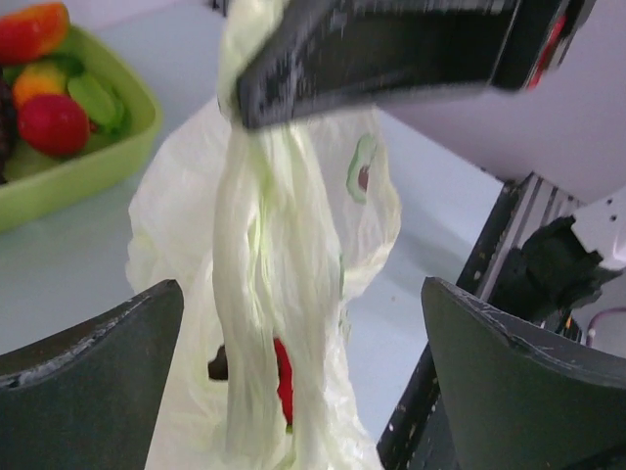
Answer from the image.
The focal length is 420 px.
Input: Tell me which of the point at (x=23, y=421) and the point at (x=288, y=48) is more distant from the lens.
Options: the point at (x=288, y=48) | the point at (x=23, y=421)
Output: the point at (x=288, y=48)
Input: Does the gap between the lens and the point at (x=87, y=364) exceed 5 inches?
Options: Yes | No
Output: No
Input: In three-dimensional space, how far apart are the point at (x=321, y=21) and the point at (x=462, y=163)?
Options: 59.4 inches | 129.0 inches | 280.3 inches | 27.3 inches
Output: 27.3 inches
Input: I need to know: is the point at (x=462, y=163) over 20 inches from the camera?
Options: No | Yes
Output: Yes
